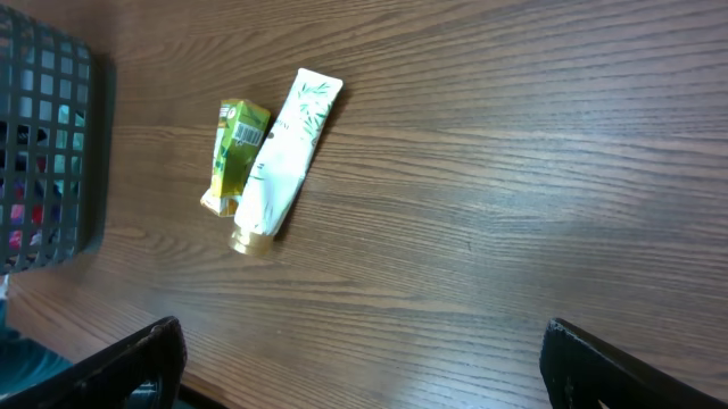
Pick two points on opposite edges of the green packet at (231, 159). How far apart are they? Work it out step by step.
Real size ≈ 13.0 cm
Opposite edges: (216, 212), (248, 101)
Apparent size = √((248 − 216)² + (212 − 101)²) = 116 px
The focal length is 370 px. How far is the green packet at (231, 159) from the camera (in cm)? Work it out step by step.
Distance from the camera = focal length × real size ÷ apparent size = 370 × 13.0 ÷ 116 = 41.5 cm
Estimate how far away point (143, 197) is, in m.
0.568
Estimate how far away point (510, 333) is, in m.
0.324
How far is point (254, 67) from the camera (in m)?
0.466
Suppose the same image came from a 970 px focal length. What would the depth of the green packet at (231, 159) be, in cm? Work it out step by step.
Distance from the camera = focal length × real size ÷ apparent size = 970 × 13.0 ÷ 116 = 108.7 cm
